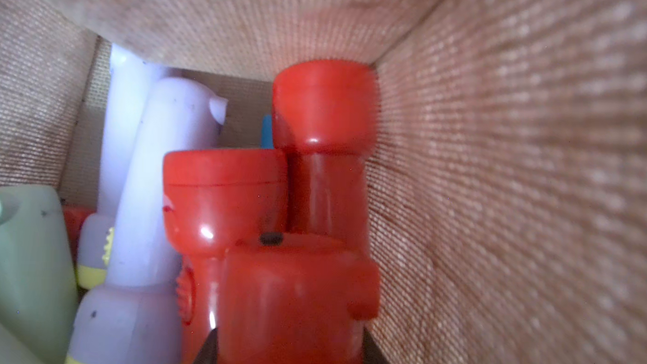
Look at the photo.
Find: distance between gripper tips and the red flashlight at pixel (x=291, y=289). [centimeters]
Estimated at 4.2 centimeters.

